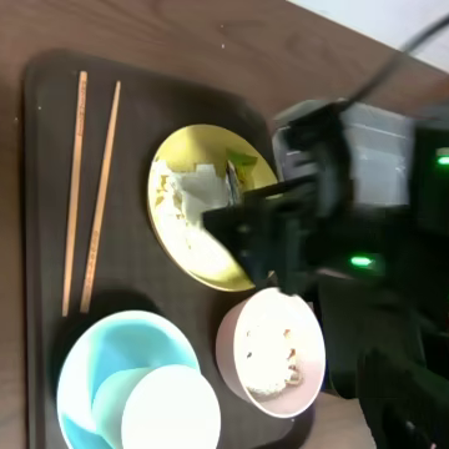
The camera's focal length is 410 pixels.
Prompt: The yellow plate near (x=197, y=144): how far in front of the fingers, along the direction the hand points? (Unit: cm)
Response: 38 centimetres

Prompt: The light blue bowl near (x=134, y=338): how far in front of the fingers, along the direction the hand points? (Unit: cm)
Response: 19 centimetres

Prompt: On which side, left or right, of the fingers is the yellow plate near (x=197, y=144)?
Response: right

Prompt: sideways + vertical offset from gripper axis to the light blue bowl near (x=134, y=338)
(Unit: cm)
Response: left by 3 centimetres and down by 16 centimetres

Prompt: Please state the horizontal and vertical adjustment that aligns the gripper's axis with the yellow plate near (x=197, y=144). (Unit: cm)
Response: right by 3 centimetres and down by 5 centimetres

